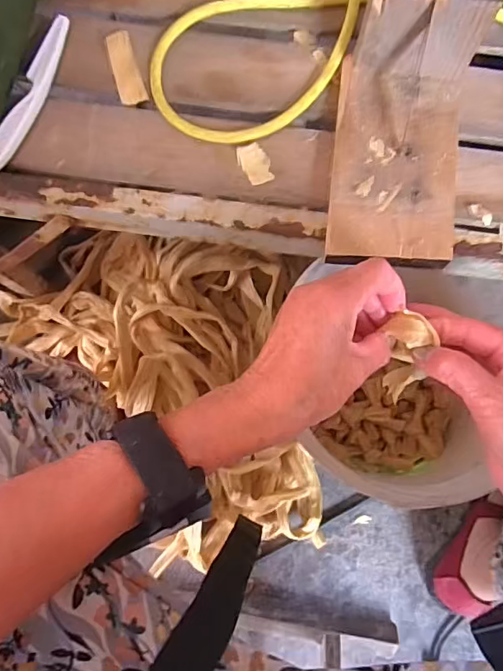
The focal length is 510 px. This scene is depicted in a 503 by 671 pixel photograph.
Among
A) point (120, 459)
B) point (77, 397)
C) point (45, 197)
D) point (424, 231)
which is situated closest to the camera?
point (120, 459)

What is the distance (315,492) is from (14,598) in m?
0.485

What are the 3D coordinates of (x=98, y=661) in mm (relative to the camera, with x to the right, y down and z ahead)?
(-83, 179, 276)

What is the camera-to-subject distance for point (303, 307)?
275 millimetres

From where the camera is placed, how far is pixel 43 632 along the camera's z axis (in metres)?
0.272

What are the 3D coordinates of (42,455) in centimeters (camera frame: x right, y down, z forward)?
(-12.1, 6.9, 29.4)

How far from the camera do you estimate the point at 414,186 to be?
35.1cm

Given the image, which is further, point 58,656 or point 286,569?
point 286,569

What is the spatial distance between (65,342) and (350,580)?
48.0 cm

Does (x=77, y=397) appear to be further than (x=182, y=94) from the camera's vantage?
Yes

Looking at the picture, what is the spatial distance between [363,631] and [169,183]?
561mm

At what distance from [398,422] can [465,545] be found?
16.2cm

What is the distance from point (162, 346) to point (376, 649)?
1.489 feet

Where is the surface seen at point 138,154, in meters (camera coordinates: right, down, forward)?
(-0.085, -0.137, 0.388)

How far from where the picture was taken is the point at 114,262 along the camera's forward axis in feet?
2.284

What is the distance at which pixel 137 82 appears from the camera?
0.396m

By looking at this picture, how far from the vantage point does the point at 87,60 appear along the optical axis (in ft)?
1.326

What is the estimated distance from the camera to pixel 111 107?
398 mm

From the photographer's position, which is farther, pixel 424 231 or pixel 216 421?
pixel 424 231

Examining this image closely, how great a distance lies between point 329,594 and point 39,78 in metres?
0.640

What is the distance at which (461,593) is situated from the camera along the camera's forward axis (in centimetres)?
58.5

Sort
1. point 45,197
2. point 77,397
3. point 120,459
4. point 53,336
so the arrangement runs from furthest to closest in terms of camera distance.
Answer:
1. point 53,336
2. point 77,397
3. point 45,197
4. point 120,459

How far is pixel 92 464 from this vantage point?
0.246 meters
